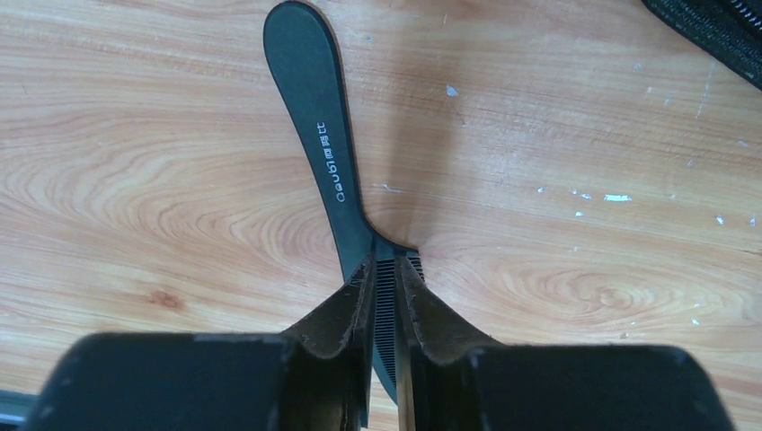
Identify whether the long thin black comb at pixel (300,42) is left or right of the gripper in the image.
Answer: Left
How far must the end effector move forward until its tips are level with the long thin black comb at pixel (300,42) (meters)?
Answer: 0.031 meters
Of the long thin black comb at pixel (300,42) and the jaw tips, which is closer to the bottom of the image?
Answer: The jaw tips
